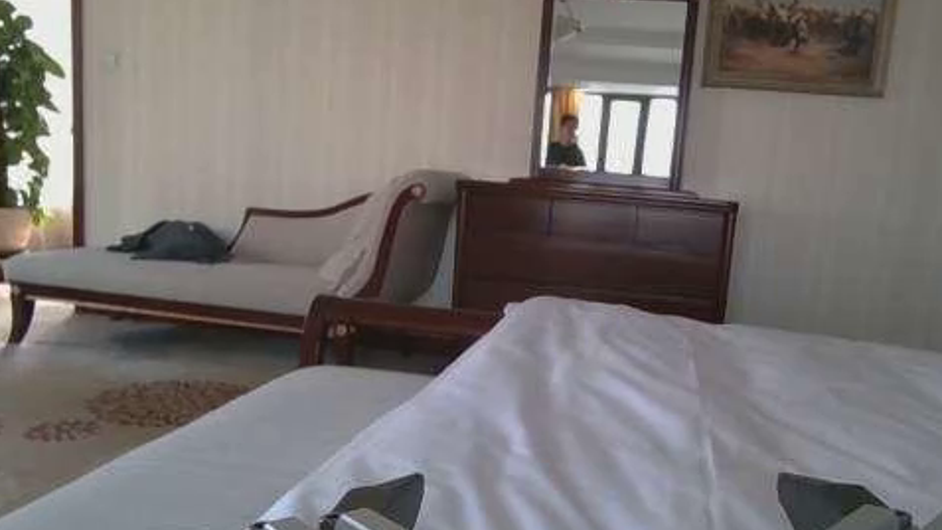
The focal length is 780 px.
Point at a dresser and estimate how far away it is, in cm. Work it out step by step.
Position in the image: (650, 250)
Edges: (457, 241), (729, 255)
Size in pixels = √((729 - 457)² + (255 - 241)²) = 272 px
Real size ≈ 114.2 cm
Distance = focal length × real size / size in pixels = 780 × 114.2 / 272 = 327.5 cm
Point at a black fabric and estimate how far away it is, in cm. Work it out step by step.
Position in the image: (168, 240)
Edges: (126, 237), (226, 243)
Size in pixels = √((226 - 126)² + (243 - 237)²) = 100 px
Real size ≈ 46.6 cm
Distance = focal length × real size / size in pixels = 780 × 46.6 / 100 = 363.5 cm
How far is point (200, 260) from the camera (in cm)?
363.2
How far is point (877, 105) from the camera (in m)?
3.474
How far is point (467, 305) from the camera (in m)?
3.355
